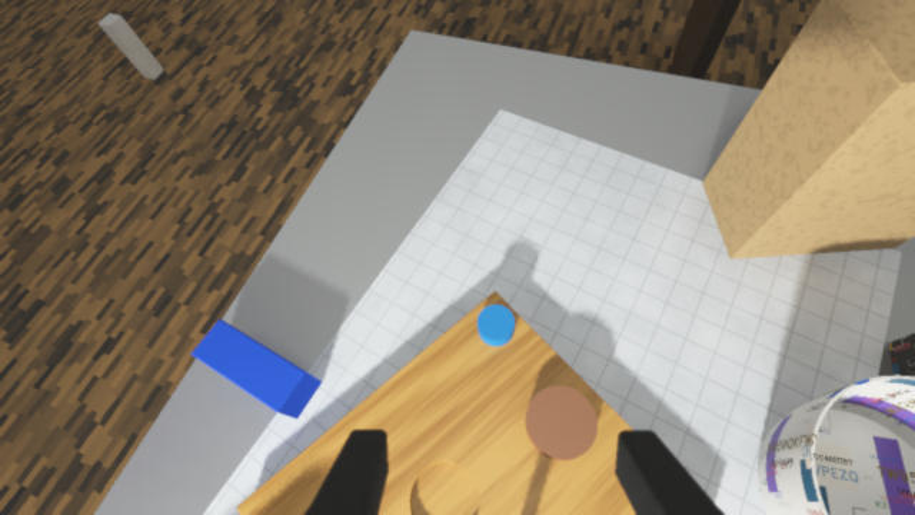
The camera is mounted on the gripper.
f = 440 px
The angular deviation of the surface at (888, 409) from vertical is 8 deg.
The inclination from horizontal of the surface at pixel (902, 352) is 90 deg.
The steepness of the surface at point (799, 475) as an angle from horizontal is 89 deg.
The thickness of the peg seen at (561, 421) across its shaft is 0.04 meters.
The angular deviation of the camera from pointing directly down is 29 deg.
